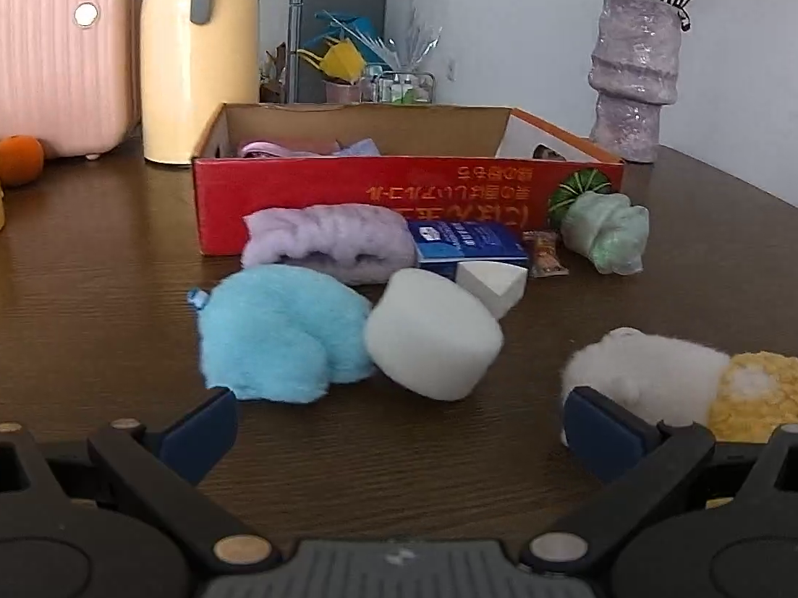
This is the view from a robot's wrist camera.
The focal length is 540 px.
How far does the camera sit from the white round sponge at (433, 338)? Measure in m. 0.229 meters
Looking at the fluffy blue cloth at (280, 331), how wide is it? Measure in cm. 7.5 centimeters
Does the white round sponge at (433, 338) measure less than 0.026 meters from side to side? No
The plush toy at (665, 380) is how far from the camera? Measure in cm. 19.0 centimeters
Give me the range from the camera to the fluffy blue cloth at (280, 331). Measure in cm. 23.2 centimeters
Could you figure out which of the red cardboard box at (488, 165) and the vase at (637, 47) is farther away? The vase
